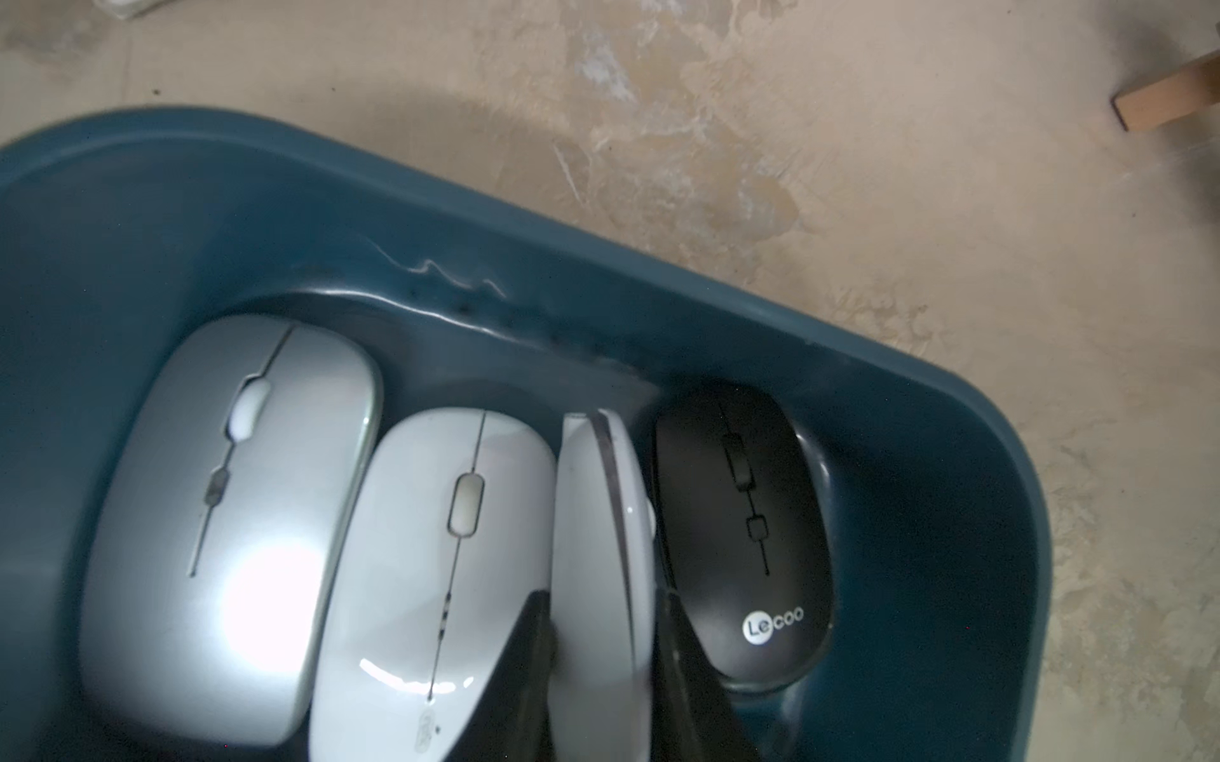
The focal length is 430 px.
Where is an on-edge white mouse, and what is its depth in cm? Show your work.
Position in the image: (598, 528)
Edges: (551, 585), (655, 587)
Size in the image = √((655 - 551)² + (587 - 585)²) = 104 px
True size ≈ 2.1 cm
Distance from the camera = focal length · true size / size in the image = 430 · 2.1 / 104 = 8.7 cm
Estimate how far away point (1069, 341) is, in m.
0.205
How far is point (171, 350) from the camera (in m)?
0.115
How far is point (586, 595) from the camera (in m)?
0.083
